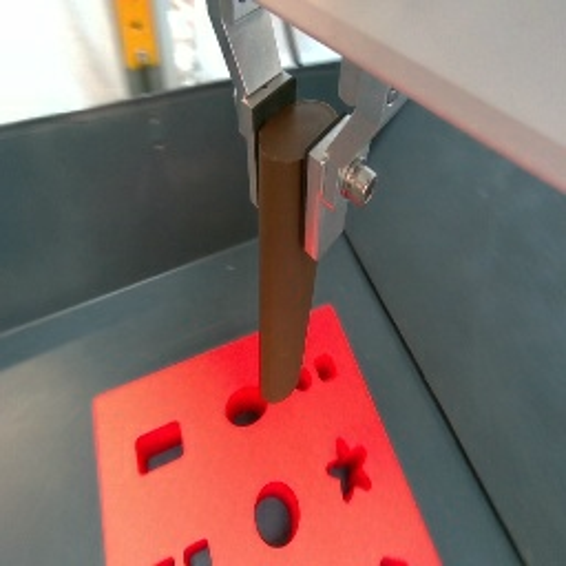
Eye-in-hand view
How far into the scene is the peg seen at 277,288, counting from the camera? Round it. That's 16 centimetres.
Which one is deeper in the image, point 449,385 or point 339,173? Farther: point 449,385
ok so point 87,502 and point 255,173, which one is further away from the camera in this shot It's point 87,502.
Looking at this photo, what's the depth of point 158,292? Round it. I'd say 40 centimetres.
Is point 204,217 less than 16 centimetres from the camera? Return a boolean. False
